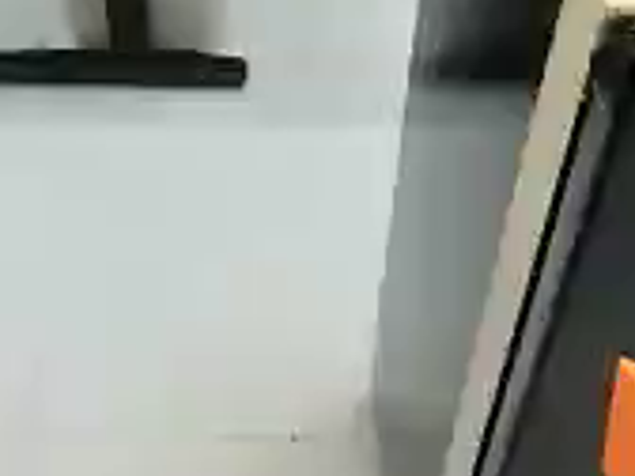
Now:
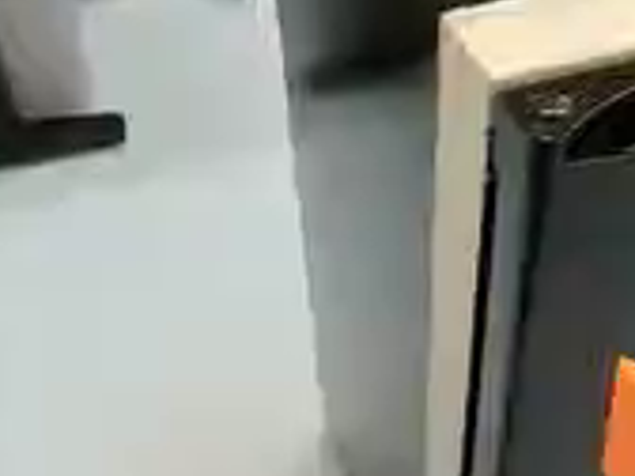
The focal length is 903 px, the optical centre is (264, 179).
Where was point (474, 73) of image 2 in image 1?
[592, 2]
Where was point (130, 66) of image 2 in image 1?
[264, 19]
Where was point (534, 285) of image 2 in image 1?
[609, 199]
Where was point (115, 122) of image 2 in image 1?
[239, 67]
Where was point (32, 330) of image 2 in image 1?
[122, 233]
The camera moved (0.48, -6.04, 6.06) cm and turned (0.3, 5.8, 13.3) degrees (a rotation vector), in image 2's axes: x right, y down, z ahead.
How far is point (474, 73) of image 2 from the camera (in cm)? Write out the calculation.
In image 1: (592, 2)
Lens distortion: small
Corrected for the turn = (592, 2) rotated by (-0.3, -5.8, -13.3) degrees = (445, -46)
Parallax in y = -46 - 73 = -119 px
Pixels from centre = -46 - 179 = -225 px
Depth = (focal length · move down - pixels from centre · move ahead) / parallax = (903 · (-6.04) - (-225) · 6.06) / (-119) = (-5454.12 - (-1363.5)) / (-119) = -4090.62 / (-119) = 34.4 cm
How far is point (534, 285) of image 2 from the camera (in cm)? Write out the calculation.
In image 1: (609, 199)
Lens distortion: small
Corrected for the turn = (609, 199) rotated by (-0.3, -5.8, -13.3) degrees = (505, 136)
Parallax in y = 136 - 285 = -149 px
Pixels from centre = 136 - 179 = -43 px
Depth = (focal length · move down - pixels from centre · move ahead) / parallax = (903 · (-6.04) - (-43) · 6.06) / (-149) = (-5454.12 - (-260.58)) / (-149) = -5193.54 / (-149) = 34.9 cm
